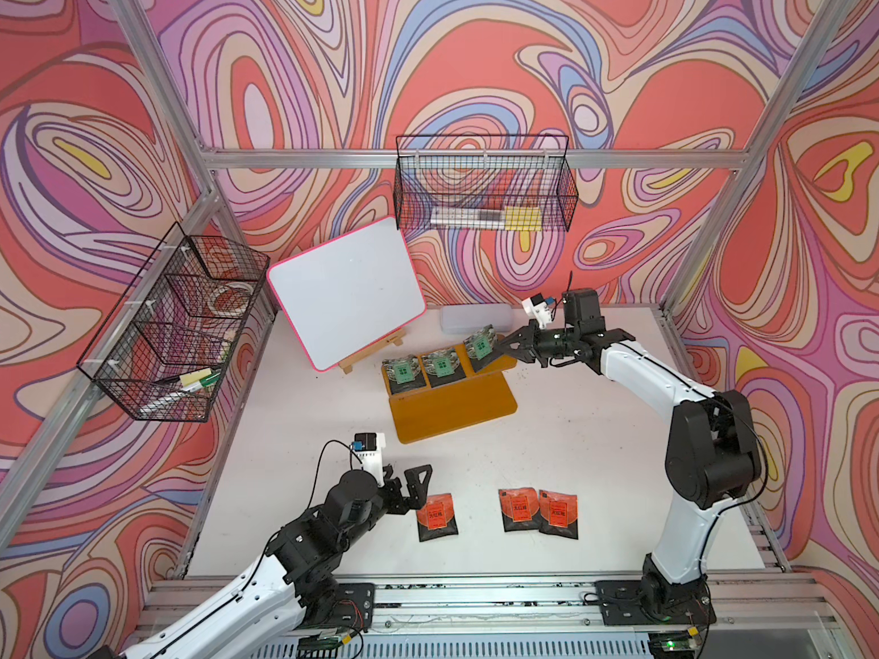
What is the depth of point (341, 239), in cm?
96.2
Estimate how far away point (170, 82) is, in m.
0.788
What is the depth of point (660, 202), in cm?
101.8
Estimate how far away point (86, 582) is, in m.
0.635
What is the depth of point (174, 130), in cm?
83.6
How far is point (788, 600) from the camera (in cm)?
76.9
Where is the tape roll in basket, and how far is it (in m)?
(245, 287), 0.892 m
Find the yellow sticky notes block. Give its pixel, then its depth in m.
(530, 216), 0.929 m
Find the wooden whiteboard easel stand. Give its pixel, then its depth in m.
(396, 338), 1.100 m
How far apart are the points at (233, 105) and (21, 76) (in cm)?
35.1
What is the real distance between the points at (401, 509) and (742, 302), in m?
0.865
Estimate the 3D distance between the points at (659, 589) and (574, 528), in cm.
19.3
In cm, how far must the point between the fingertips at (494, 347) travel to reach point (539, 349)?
10.6
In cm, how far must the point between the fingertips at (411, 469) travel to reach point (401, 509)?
10.9
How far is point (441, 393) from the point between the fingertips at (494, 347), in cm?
14.8
